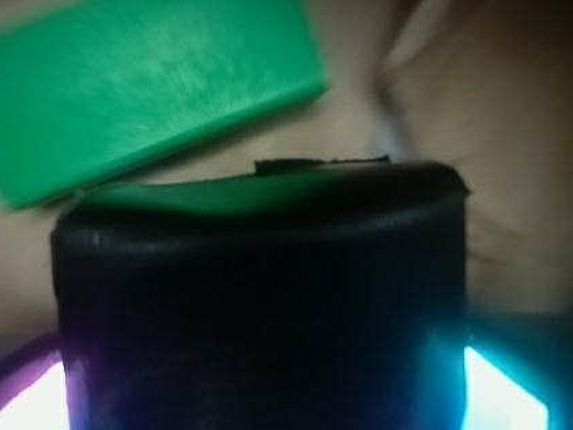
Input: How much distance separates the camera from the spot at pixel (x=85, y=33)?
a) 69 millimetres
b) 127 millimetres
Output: a
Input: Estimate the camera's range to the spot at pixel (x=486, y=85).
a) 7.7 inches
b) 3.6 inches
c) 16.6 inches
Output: b
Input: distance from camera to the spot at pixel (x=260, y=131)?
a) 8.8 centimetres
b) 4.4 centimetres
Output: a
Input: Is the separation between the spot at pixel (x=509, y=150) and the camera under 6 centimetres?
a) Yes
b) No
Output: b
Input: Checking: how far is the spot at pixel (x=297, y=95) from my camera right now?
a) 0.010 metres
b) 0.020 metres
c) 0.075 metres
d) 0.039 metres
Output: c
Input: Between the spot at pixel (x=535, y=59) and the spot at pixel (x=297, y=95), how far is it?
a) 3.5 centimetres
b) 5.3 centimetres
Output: b
